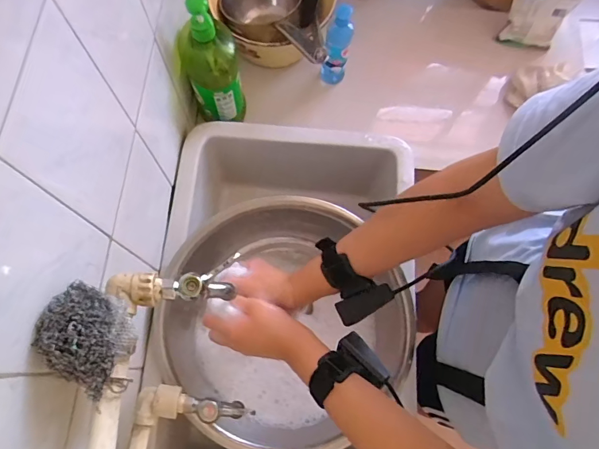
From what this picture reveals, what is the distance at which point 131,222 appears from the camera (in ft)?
1.69

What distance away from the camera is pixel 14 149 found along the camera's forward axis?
29.1 cm

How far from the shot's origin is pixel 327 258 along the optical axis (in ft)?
1.55

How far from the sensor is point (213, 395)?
62.6 cm

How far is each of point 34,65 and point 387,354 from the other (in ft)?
2.04

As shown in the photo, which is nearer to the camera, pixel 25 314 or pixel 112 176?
pixel 25 314

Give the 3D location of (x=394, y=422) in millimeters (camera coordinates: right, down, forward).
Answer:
(95, 199, 393)

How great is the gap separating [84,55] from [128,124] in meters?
0.12

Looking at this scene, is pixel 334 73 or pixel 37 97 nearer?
pixel 37 97

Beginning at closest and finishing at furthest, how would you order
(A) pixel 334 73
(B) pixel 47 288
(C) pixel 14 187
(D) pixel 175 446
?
1. (C) pixel 14 187
2. (B) pixel 47 288
3. (D) pixel 175 446
4. (A) pixel 334 73

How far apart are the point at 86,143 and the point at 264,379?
1.500ft

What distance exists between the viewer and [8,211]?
285 millimetres

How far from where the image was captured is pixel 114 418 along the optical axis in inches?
13.88

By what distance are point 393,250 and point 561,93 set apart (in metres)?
0.20

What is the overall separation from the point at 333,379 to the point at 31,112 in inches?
14.87

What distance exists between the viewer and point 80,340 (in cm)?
31.7

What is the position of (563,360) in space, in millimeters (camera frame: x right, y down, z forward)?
(191, 99, 292)

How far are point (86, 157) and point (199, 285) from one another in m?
0.17

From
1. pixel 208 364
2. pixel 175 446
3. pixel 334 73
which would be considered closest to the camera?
pixel 175 446

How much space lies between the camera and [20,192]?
0.979 feet

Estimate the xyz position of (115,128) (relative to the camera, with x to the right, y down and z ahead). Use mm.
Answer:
(-214, -111, 450)

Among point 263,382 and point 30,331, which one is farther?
point 263,382

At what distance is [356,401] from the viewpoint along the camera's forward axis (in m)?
0.41
